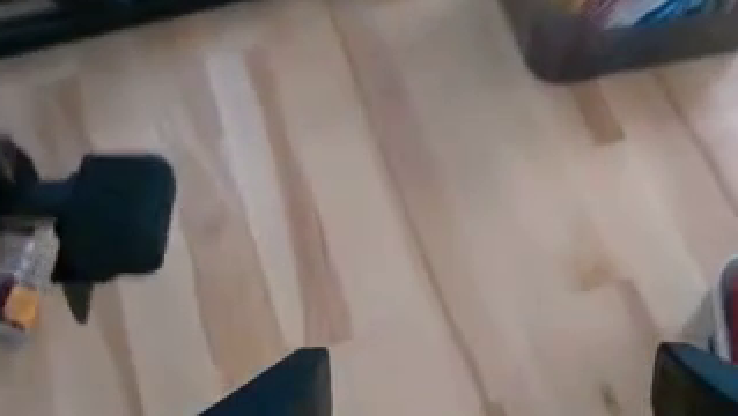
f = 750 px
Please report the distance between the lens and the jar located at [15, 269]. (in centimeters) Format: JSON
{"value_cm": 45}
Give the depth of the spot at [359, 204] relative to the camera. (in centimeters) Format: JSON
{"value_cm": 50}
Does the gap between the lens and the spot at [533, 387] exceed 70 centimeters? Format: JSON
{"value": false}
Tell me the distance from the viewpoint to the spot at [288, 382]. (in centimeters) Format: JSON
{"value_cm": 9}
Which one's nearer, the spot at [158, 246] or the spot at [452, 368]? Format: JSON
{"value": "spot at [158, 246]"}
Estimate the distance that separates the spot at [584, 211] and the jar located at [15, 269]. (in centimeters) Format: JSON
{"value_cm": 35}
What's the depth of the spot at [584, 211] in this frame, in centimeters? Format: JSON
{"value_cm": 49}
